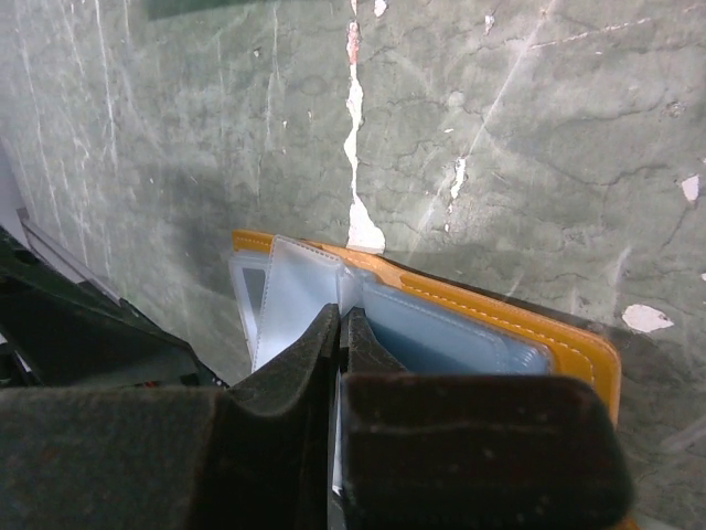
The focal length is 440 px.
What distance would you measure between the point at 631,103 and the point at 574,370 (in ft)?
0.186

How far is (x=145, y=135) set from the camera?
22.3 centimetres

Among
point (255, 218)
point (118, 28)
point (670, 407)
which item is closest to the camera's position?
point (670, 407)

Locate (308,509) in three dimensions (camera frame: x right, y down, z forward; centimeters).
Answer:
(-0.9, 4.2, 7.2)

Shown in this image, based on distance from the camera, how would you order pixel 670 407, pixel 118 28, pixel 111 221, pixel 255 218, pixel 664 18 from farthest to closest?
pixel 111 221 → pixel 118 28 → pixel 255 218 → pixel 670 407 → pixel 664 18

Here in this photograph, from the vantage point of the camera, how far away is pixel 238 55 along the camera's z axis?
0.498 ft

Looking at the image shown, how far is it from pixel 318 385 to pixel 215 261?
15.4 centimetres

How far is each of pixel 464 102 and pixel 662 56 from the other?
39mm

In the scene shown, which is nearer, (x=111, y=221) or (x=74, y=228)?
(x=111, y=221)

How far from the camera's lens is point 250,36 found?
14.4 centimetres

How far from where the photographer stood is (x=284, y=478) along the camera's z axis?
2.19 inches

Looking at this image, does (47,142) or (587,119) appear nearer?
(587,119)

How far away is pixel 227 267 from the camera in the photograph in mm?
211

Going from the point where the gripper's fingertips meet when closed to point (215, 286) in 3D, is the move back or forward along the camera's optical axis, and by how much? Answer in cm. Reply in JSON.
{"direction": "forward", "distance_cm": 7.7}

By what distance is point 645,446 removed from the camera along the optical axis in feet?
0.333

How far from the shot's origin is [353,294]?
143 millimetres

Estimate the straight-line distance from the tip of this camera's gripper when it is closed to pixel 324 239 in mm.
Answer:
27

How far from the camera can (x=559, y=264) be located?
10.1 cm

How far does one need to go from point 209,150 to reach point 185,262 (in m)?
0.080

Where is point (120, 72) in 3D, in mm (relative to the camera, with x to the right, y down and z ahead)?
(-122, -96, 217)

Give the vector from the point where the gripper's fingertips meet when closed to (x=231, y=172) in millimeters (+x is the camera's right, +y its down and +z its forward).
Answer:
(-51, -54, 31)

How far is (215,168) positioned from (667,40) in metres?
0.162

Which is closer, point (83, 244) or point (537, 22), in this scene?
point (537, 22)

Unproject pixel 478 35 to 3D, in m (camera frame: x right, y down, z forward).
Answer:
(0.026, -0.050, 0.095)

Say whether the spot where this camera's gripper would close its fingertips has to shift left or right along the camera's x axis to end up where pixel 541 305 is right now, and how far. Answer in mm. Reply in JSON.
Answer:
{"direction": "right", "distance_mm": 48}

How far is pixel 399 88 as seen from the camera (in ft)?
0.372
